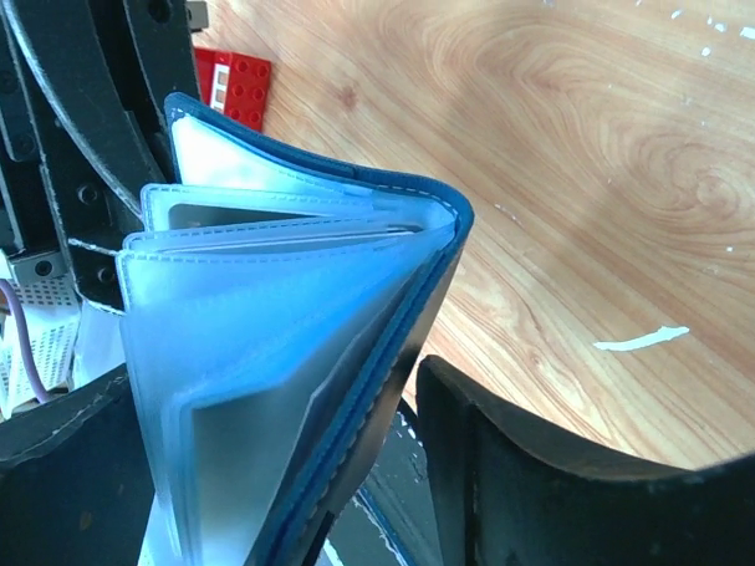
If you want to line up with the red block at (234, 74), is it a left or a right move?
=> Left.
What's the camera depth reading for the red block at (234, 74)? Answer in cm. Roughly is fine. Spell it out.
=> Thirty-seven centimetres.
